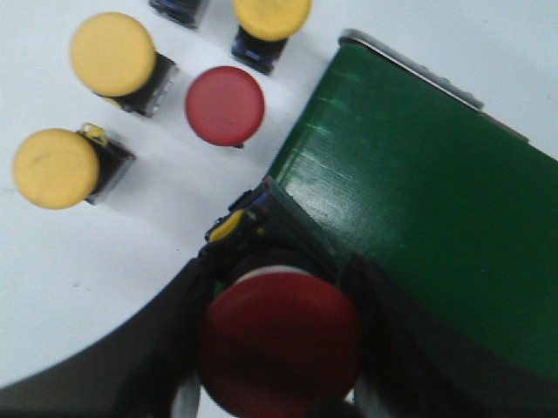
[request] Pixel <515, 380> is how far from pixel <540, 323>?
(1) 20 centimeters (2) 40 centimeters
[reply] 1
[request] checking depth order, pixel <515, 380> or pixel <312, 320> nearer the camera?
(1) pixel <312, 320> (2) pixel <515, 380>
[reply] 2
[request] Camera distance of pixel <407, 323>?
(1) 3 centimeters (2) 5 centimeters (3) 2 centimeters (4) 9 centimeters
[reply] 4
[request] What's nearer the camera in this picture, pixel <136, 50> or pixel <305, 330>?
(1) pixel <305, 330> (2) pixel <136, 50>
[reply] 1
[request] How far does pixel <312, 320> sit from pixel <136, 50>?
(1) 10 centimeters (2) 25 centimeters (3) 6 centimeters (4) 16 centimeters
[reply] 4
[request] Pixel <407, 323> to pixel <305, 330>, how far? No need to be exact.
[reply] 2 centimeters
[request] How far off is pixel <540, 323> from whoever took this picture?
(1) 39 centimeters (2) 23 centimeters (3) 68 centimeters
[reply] 2
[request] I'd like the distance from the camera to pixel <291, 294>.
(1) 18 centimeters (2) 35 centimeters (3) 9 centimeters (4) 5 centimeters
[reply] 3
